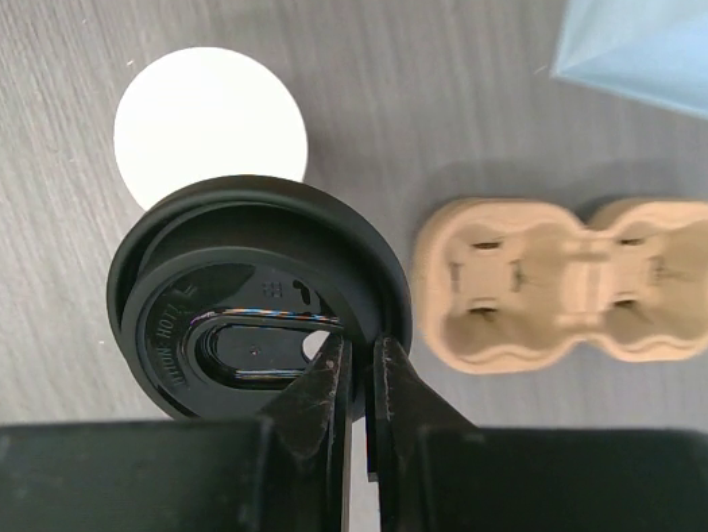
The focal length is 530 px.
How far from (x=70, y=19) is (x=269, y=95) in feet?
0.516

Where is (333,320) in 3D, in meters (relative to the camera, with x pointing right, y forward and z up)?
(-0.005, 0.138, -0.014)

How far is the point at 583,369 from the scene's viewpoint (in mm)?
405

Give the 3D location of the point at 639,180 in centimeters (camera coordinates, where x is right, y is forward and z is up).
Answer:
(21.4, 38.6, 6.4)

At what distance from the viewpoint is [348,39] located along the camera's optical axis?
0.343 meters

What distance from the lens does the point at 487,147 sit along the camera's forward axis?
1.202 feet

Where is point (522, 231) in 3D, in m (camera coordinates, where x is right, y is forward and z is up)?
(0.102, 0.316, 0.021)

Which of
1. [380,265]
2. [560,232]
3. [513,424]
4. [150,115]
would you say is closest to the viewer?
[380,265]

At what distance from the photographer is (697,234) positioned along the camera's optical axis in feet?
1.121

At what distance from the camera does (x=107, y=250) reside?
0.344m

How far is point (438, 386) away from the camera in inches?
15.35

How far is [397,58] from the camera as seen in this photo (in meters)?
0.349

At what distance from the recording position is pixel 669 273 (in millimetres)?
365

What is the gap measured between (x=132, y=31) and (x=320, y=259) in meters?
0.270

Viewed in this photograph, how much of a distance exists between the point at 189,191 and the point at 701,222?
331 millimetres

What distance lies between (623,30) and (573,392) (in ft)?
0.853

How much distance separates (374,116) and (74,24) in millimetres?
187

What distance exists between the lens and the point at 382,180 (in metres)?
0.360

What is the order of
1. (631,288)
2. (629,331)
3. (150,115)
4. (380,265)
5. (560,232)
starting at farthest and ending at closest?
(631,288)
(629,331)
(560,232)
(150,115)
(380,265)

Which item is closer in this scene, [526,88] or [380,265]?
[380,265]

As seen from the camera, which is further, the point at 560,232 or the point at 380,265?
the point at 560,232

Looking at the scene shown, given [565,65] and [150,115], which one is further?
[565,65]

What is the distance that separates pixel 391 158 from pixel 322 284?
0.798ft
